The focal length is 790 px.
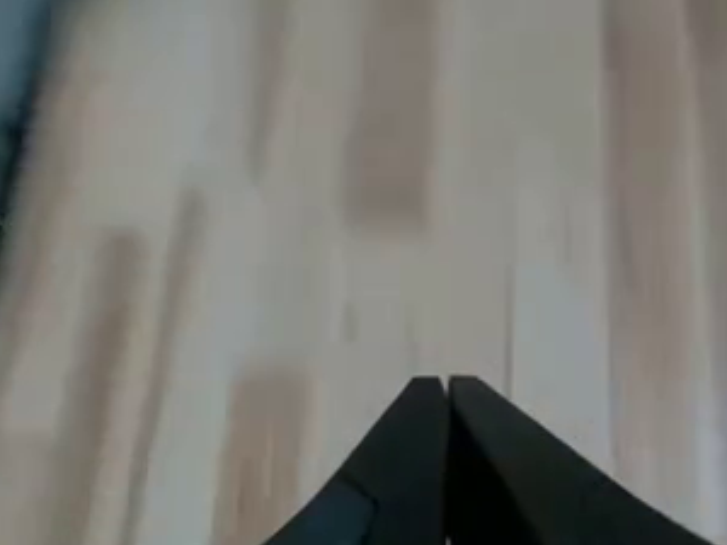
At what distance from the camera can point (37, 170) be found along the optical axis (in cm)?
44.0

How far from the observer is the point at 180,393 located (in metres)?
0.381

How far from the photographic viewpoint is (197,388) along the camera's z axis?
380 mm

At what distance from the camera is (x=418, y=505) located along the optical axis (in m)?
0.070

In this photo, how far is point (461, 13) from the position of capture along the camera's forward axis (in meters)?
0.416

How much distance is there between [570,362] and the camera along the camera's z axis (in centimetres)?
34.8

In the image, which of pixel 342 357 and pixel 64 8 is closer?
pixel 342 357

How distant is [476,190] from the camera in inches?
15.08

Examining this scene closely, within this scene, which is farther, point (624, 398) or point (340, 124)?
point (340, 124)

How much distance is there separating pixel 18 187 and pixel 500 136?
0.264 metres

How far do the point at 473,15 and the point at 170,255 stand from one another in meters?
0.201

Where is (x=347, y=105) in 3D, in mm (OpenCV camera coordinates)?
(-8, -87, 412)

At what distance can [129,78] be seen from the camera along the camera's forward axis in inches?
17.61

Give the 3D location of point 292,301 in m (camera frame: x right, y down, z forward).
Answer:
(-0.034, 0.014, 0.384)

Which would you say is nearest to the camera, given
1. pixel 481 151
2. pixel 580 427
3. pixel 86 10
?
pixel 580 427

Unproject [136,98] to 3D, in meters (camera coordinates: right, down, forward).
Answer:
(-0.126, -0.097, 0.442)

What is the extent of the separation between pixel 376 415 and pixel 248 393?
0.063 metres

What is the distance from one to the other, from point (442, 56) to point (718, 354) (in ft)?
0.653

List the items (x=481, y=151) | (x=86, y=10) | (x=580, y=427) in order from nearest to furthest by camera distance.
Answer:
(x=580, y=427) → (x=481, y=151) → (x=86, y=10)

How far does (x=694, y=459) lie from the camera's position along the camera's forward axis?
0.325 metres

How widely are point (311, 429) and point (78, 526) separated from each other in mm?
120

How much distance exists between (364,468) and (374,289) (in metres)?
0.301

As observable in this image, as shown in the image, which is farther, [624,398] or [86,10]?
[86,10]
